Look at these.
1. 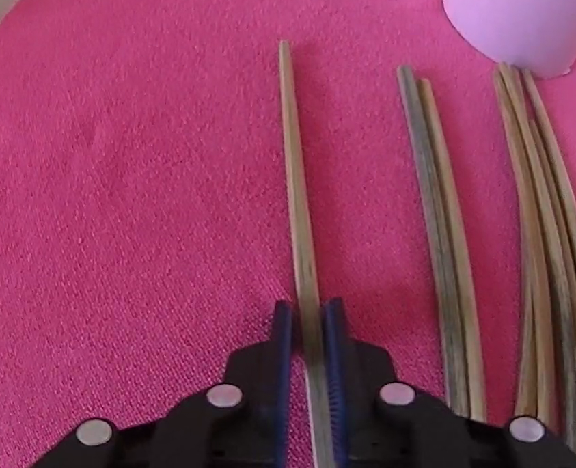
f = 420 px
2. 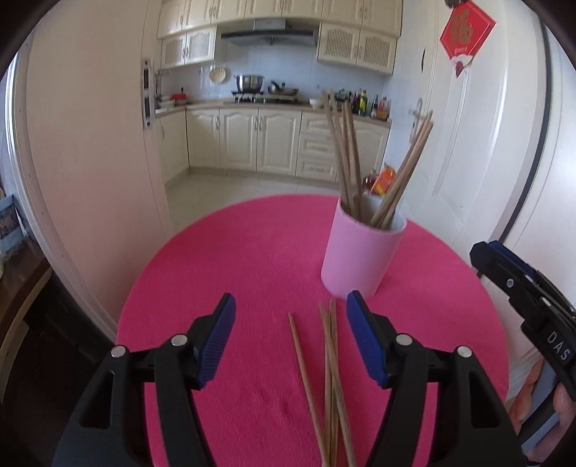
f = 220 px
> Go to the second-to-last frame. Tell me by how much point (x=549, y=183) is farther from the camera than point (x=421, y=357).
Close to 0.9 inches.
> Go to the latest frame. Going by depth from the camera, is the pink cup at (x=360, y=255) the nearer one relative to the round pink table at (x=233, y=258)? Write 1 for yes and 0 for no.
1
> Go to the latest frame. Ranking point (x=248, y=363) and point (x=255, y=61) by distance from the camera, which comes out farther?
It's point (x=255, y=61).
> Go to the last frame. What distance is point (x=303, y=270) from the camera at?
About 11.6 inches from the camera.
